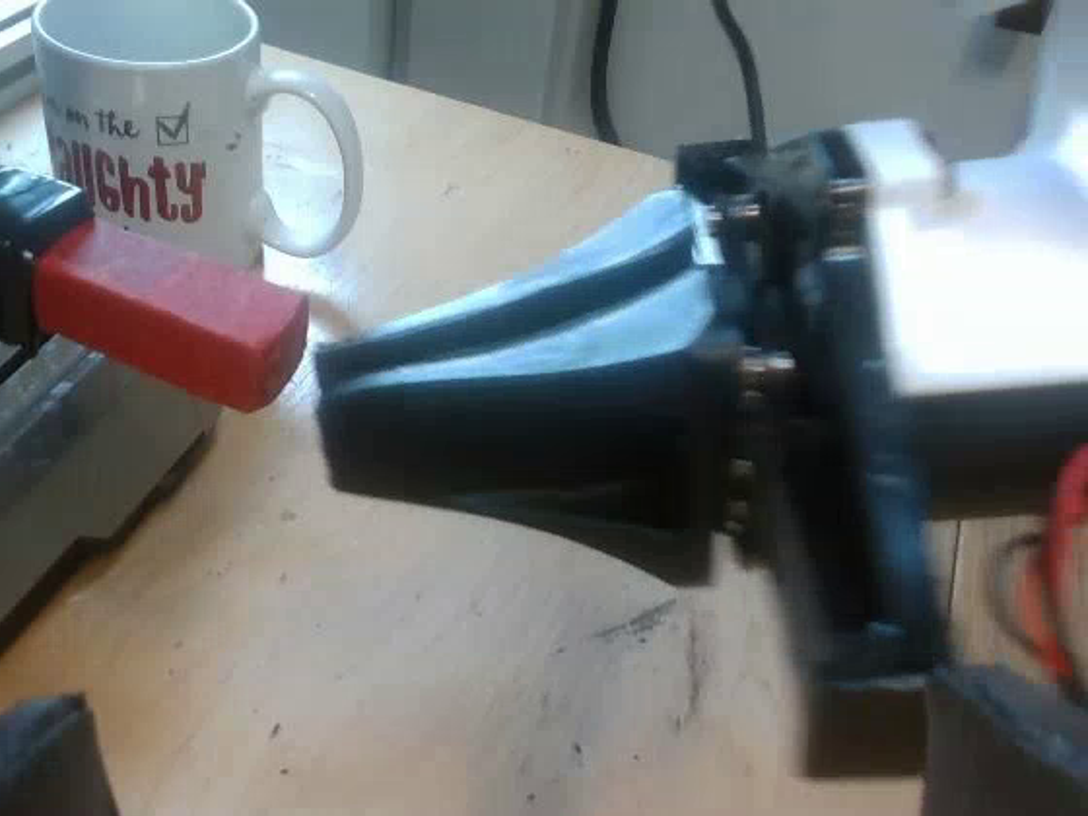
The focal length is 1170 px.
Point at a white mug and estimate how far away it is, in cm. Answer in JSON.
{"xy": [156, 117], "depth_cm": 41.9}
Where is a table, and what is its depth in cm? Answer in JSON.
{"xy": [428, 778], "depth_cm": 32.2}
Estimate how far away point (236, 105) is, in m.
0.434
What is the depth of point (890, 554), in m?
0.148
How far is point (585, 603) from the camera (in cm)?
37.6
